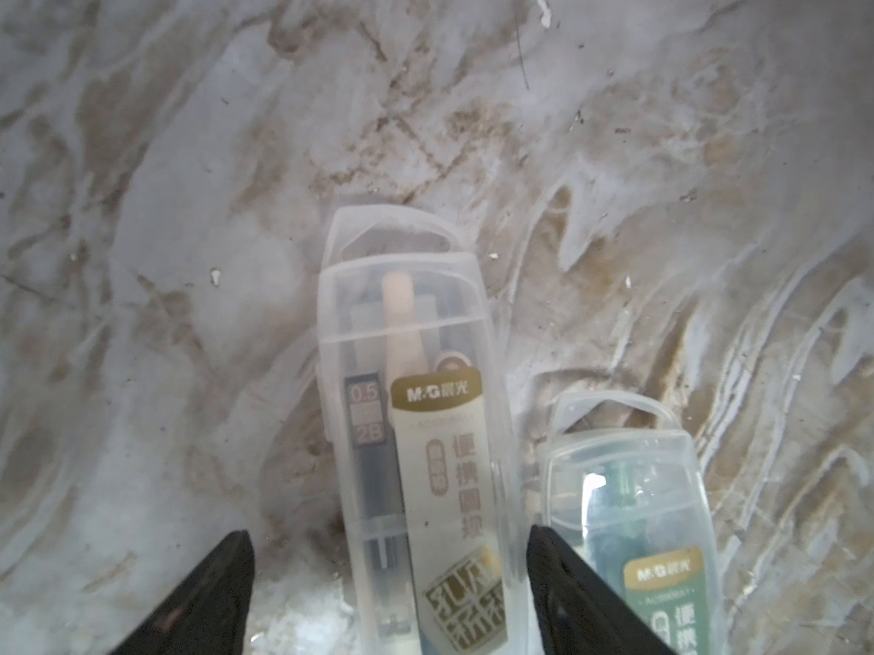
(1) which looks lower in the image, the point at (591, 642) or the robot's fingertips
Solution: the point at (591, 642)
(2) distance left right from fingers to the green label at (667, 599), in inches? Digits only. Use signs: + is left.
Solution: -2.8
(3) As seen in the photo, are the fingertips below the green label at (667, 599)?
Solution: no
